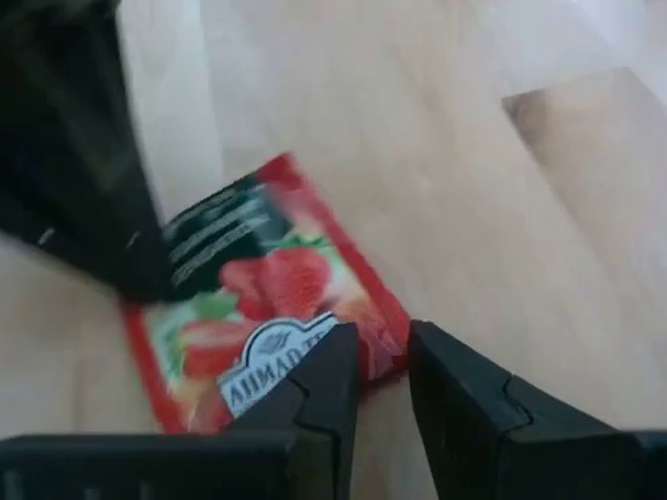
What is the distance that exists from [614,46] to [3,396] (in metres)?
0.204

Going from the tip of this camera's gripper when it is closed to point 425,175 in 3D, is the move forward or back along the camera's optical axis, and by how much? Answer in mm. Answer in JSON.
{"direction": "forward", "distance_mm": 19}

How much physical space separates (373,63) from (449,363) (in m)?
0.111

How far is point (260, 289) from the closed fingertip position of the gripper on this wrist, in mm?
31

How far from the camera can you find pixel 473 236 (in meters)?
0.118

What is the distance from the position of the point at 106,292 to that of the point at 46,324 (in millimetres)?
17

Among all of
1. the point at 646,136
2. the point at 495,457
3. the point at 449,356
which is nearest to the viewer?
the point at 495,457

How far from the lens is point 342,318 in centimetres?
10.6

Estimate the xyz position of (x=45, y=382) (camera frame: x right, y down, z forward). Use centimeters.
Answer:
(-6.9, 3.2, 10.8)

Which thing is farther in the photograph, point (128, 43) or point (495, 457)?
point (128, 43)

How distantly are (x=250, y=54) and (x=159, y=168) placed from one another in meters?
0.055

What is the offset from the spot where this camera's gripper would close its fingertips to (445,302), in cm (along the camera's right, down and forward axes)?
(1.6, -0.7, 0.1)

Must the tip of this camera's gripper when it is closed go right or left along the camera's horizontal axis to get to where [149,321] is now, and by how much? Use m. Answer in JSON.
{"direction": "left", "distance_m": 0.056}

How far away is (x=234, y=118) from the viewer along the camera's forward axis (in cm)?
14.6

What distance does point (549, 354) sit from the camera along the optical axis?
4.01 inches

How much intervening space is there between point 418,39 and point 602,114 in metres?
0.065

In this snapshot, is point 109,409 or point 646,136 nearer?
point 109,409

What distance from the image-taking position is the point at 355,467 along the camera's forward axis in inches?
3.69

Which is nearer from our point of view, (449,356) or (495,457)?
(495,457)

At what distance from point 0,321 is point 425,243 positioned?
0.113 metres

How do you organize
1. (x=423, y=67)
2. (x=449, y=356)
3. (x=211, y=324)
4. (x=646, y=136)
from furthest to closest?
(x=423, y=67), (x=646, y=136), (x=211, y=324), (x=449, y=356)

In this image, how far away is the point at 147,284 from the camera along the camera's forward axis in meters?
0.111

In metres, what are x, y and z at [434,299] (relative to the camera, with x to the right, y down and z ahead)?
(0.025, 0.012, 0.110)

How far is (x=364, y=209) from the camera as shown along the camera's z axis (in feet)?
0.406

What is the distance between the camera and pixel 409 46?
15.5cm

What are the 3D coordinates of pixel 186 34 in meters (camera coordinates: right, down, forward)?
(-0.055, -0.081, 0.170)

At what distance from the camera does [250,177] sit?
0.130 meters
